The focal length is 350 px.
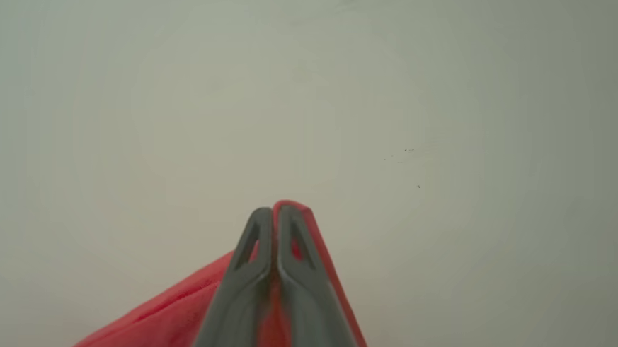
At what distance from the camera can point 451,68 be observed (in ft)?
0.90

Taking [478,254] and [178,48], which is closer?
[478,254]

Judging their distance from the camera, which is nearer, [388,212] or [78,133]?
[388,212]

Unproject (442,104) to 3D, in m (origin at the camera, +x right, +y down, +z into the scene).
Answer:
(0.101, -0.051, 0.273)

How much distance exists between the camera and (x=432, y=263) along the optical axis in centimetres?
25.4

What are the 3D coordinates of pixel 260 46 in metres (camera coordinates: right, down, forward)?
(-0.042, -0.109, 0.309)

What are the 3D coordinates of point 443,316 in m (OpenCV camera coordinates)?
(0.099, 0.105, 0.248)

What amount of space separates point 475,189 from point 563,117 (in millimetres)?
73

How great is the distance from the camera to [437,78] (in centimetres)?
27.7

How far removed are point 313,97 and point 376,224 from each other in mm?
120

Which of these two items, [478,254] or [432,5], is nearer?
[478,254]

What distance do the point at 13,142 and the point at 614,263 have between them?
0.55 metres

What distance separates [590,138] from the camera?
23.6 cm

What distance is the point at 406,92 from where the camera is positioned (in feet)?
0.93

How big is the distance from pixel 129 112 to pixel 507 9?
1.089 feet

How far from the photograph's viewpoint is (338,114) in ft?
0.97

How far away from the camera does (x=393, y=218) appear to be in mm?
267

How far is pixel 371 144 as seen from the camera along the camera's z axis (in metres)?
0.28

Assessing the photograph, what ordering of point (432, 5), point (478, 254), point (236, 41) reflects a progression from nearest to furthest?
point (478, 254)
point (432, 5)
point (236, 41)

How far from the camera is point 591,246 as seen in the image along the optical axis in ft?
0.74

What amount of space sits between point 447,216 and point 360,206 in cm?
6.3

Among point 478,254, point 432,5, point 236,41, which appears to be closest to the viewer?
point 478,254

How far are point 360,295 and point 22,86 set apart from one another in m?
0.40
